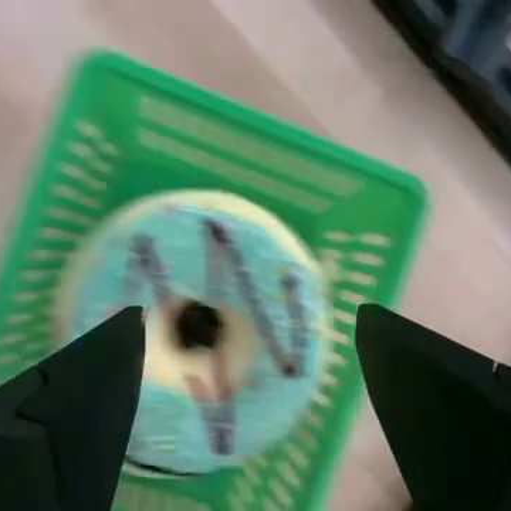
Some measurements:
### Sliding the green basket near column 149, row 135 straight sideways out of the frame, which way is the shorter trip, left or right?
left

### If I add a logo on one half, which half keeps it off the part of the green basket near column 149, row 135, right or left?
right

